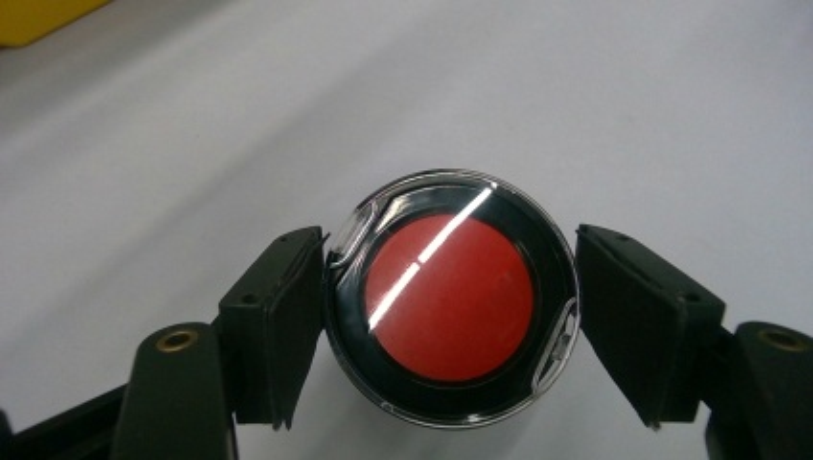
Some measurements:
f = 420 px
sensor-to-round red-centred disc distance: 8.6 cm
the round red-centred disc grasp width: 3.4 cm
